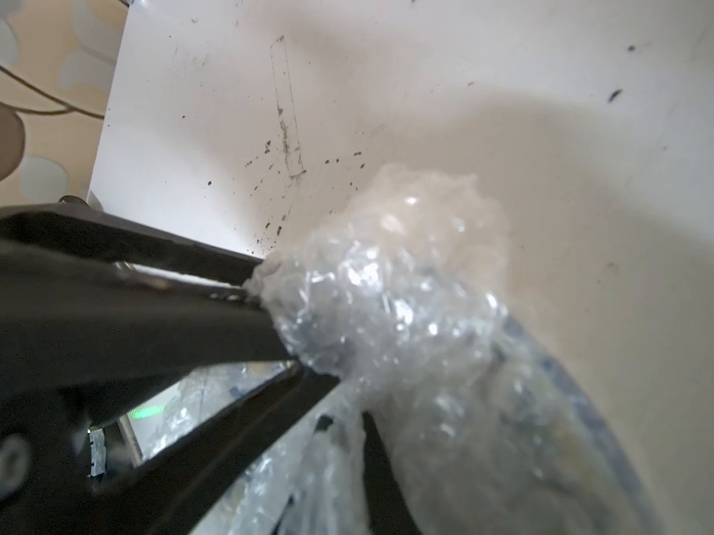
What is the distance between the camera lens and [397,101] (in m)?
0.13

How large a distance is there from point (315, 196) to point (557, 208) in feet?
0.33

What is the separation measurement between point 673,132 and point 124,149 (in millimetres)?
390

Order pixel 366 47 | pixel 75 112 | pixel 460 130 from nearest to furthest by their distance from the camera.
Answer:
pixel 460 130
pixel 366 47
pixel 75 112

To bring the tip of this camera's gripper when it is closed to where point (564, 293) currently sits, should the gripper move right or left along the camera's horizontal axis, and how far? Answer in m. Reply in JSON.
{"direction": "right", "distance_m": 0.069}

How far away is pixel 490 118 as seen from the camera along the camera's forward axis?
109 mm

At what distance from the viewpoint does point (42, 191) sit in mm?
401

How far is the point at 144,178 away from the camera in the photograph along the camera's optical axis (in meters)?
0.26

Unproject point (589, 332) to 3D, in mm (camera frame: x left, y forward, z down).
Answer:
(-68, 93, 18)

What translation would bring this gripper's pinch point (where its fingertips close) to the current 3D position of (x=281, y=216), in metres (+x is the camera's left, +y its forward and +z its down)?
(0.036, 0.065, -0.076)

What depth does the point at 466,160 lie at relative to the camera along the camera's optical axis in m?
0.11

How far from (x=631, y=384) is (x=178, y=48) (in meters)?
0.34

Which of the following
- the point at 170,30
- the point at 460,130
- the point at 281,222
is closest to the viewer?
the point at 460,130

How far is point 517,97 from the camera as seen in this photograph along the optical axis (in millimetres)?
105

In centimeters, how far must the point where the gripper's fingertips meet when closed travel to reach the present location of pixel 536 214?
9.1

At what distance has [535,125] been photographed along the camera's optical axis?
0.333 ft

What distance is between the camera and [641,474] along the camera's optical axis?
0.285 feet

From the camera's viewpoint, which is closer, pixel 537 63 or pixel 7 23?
pixel 537 63

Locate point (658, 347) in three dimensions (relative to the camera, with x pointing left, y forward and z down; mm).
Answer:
(-80, 86, 20)

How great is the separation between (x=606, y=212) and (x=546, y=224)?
14 mm

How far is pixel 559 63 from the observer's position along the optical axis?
9.9 cm

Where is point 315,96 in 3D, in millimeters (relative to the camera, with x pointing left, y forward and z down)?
(22, 152, -82)

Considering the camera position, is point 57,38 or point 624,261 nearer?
point 624,261

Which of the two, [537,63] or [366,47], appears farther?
[366,47]

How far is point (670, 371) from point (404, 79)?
0.12 meters

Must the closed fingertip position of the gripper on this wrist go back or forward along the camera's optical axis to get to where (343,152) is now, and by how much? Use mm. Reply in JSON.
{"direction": "forward", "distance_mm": 46}

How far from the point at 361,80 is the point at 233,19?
0.13m
